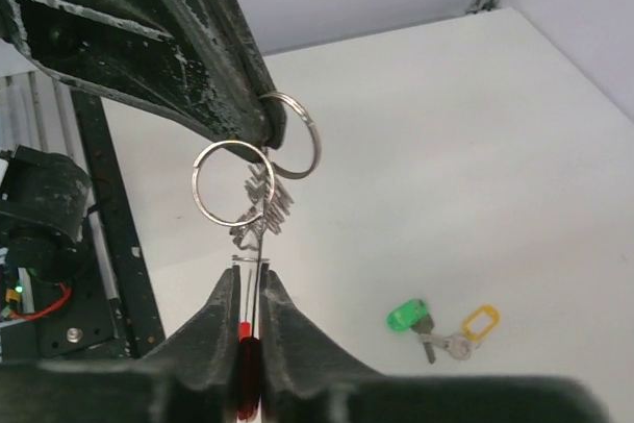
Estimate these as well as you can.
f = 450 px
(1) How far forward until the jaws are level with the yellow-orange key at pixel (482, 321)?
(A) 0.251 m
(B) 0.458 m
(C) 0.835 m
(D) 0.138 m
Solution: D
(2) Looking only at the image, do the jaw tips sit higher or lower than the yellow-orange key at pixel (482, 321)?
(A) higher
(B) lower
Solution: A
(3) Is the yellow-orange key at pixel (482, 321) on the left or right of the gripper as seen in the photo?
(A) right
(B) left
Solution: A
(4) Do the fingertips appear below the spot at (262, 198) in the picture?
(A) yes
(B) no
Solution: A
